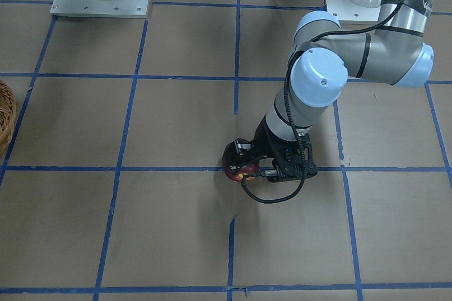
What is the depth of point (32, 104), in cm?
90.8
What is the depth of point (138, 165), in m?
0.844
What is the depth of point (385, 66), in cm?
61.4
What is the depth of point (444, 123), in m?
0.937
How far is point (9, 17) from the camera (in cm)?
103.8
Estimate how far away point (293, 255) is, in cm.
76.9
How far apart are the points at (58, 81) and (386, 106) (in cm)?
79.8
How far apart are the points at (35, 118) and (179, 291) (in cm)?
51.4
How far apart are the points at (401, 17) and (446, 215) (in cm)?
46.0
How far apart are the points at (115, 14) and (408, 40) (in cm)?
78.1
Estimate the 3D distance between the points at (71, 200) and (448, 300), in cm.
76.9
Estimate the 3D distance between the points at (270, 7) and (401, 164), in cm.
54.7
